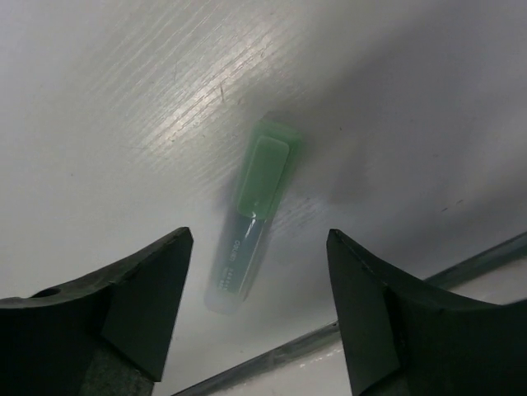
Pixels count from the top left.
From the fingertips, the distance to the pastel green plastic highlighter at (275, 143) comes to 4 centimetres.
